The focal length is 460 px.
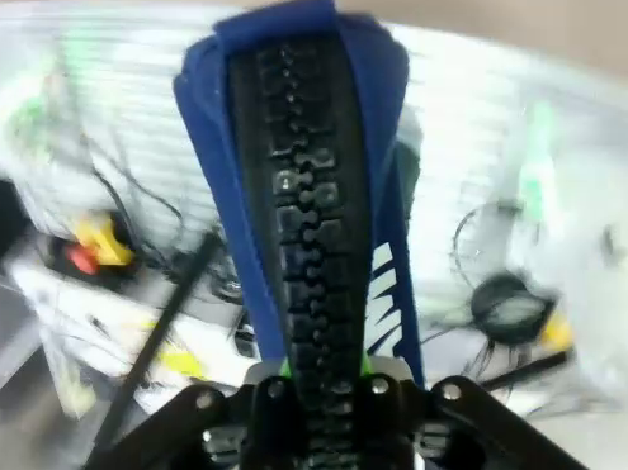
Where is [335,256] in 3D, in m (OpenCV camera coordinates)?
(0.004, 0.004, 0.094)

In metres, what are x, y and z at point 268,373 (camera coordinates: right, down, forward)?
(-0.012, 0.037, 0.118)

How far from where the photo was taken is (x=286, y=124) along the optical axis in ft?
0.31

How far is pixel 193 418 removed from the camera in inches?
3.91

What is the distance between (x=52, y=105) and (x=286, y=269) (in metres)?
0.64

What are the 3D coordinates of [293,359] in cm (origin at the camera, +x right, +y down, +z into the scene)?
(-0.5, 2.8, 10.1)

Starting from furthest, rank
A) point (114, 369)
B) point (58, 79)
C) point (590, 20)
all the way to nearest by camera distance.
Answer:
point (114, 369), point (58, 79), point (590, 20)

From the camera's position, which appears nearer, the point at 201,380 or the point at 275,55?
the point at 275,55

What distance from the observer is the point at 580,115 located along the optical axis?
0.40 meters

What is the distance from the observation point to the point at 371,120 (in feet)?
0.33

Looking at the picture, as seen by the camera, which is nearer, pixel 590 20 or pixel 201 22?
pixel 590 20

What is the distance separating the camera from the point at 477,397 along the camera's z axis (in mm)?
101

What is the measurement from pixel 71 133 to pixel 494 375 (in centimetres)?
73.2

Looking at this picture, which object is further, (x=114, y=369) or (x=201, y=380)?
(x=114, y=369)

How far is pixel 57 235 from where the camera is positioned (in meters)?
0.83

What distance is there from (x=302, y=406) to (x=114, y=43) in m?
0.54

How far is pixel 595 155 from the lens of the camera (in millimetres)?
393

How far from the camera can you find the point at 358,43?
0.333 ft

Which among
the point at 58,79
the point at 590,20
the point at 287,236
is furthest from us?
the point at 58,79

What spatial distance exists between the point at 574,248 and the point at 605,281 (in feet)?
0.21

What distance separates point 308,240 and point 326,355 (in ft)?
0.09

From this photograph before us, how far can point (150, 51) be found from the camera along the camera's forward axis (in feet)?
1.62
